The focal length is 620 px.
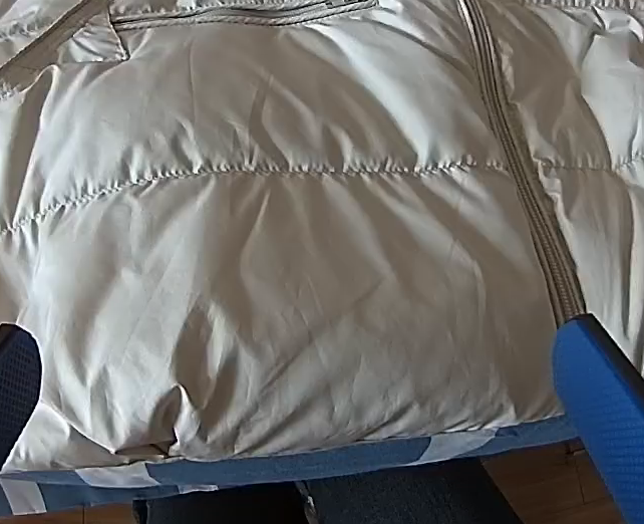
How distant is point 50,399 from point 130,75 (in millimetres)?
122

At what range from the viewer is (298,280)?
18.4cm

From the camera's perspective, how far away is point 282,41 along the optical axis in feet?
0.81

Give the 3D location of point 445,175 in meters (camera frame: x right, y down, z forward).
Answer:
(0.046, -0.031, 0.223)

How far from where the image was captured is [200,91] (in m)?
0.21

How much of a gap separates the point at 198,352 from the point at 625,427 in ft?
0.37

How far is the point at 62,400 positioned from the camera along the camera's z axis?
6.46 inches

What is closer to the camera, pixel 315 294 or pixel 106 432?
pixel 106 432

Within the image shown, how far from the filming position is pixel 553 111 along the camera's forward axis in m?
0.26

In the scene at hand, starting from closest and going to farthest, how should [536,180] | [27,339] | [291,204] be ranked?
[27,339]
[291,204]
[536,180]

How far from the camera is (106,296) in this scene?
0.18 m

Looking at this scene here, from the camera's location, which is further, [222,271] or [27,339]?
[222,271]

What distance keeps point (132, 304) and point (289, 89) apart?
10.2 centimetres

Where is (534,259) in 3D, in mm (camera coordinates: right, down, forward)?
(76, 1, 215)

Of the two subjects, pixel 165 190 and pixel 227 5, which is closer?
pixel 165 190

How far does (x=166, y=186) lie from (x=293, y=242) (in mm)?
46

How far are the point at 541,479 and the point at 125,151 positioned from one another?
934 millimetres

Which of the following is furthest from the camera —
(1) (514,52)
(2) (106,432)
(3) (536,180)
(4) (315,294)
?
(1) (514,52)

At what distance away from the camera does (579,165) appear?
0.25 meters

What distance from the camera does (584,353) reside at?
104 millimetres

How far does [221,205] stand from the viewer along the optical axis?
19.4cm

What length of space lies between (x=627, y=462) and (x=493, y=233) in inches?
5.31

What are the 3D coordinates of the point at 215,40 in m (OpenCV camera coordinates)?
(-0.043, -0.088, 0.235)
